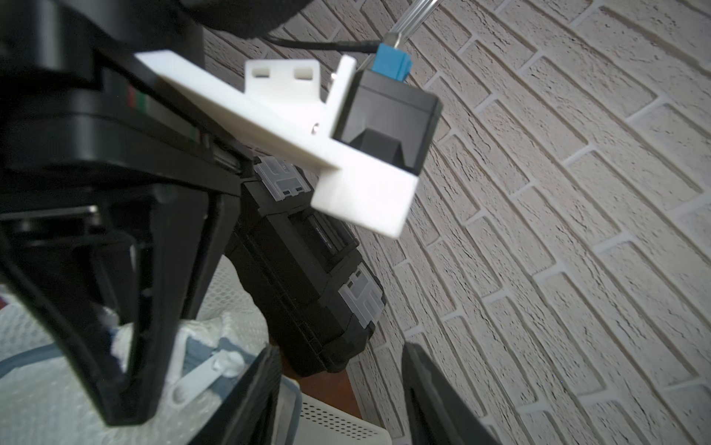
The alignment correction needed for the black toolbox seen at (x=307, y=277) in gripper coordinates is 6.6 cm to the left and 19.7 cm down.
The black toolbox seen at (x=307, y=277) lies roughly 35.6 cm from the fingertips.
